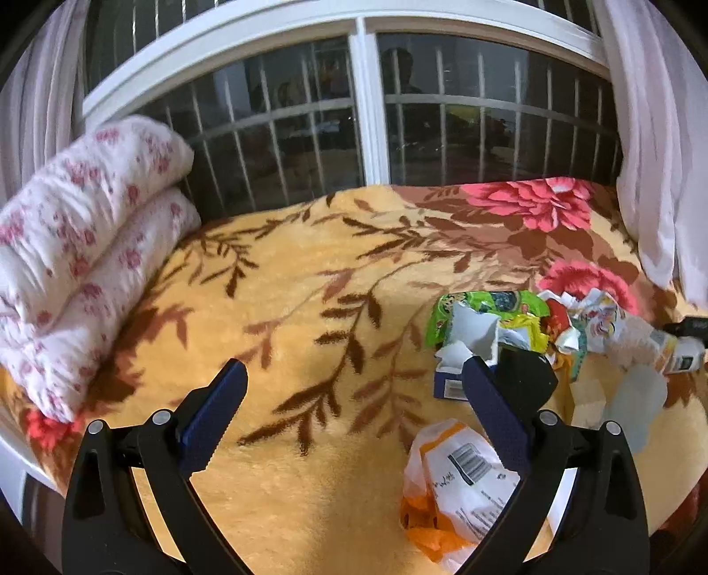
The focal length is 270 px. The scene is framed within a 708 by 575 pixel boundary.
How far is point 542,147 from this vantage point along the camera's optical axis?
0.571m

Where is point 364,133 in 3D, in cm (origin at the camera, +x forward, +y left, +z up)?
(49.6, -1.7, 31.5)

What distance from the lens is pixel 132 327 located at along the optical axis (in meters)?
0.330

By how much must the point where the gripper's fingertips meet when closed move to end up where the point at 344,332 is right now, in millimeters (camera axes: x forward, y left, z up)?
(170, 13, -15)

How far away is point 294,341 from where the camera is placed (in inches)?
11.58

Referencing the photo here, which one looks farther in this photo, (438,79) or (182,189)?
(182,189)

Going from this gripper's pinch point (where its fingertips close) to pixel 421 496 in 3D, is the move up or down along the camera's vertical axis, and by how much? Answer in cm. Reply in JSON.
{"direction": "down", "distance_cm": 9.6}

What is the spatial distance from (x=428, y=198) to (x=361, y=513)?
0.559 metres

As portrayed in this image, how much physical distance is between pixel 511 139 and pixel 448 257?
0.492m

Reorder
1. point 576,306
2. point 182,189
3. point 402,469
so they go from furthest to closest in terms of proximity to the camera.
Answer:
point 182,189 → point 576,306 → point 402,469

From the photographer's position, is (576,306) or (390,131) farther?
(390,131)

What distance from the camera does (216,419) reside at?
3.08 inches

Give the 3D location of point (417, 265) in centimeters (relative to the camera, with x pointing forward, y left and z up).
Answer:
(38.4, -8.8, 3.2)

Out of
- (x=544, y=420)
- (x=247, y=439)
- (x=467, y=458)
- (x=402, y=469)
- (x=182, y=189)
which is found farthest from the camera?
(x=182, y=189)

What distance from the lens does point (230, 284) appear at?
1.254 feet

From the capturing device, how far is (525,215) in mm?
464

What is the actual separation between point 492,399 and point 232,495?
20.7 centimetres

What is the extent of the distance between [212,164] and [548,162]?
99.3 cm

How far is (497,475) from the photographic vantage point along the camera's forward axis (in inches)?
4.87

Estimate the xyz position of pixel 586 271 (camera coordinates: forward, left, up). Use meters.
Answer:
(0.330, -0.378, 0.027)

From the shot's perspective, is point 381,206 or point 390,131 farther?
point 390,131

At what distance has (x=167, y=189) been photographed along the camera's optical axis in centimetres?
48.0

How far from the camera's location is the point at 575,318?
229mm

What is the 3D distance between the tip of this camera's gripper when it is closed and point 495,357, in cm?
11.9

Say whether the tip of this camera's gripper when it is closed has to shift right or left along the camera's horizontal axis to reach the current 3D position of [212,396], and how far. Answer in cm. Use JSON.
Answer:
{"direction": "left", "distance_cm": 4.9}

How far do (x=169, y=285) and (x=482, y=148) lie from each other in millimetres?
787

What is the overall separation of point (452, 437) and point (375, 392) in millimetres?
103
